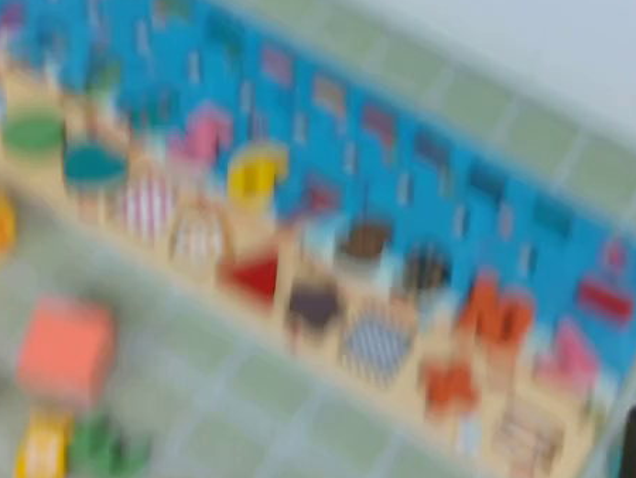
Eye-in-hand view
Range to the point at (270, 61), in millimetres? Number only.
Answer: 519
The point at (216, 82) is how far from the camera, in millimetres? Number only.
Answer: 508
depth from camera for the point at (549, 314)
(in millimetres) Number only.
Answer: 475
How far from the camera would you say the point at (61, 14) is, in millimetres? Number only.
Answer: 513
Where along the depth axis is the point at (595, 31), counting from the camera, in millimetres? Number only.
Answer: 497
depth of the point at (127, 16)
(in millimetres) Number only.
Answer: 518
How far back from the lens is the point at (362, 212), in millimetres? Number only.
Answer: 485
